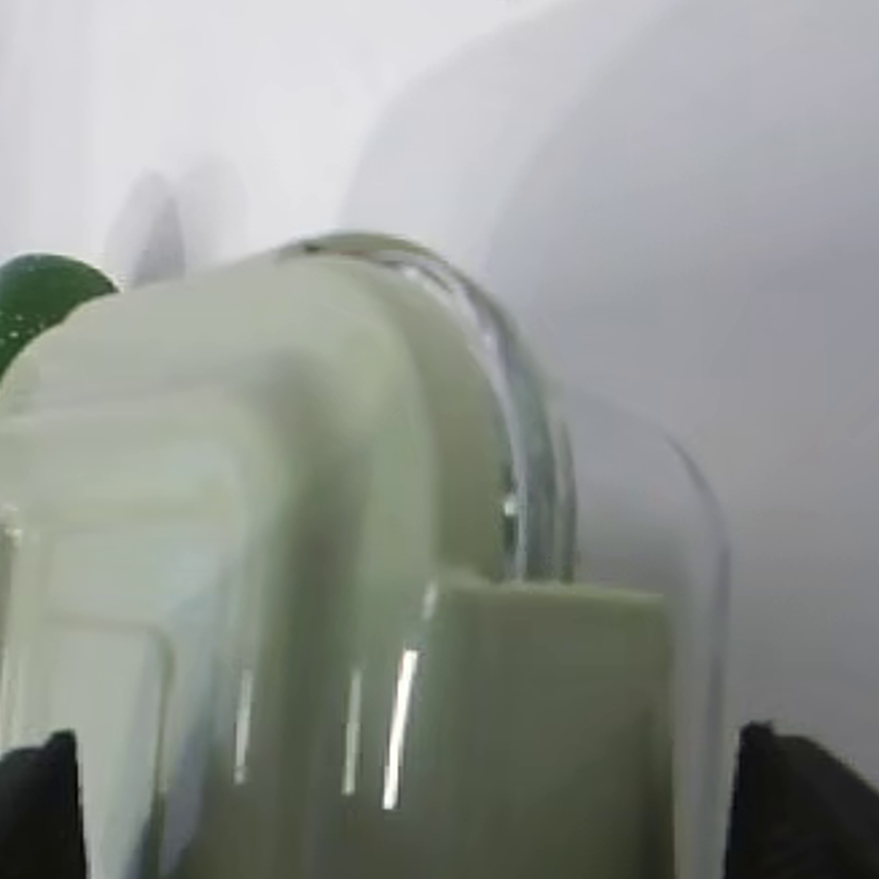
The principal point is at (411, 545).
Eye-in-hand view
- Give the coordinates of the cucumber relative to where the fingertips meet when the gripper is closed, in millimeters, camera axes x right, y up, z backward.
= (-68, 72, -122)
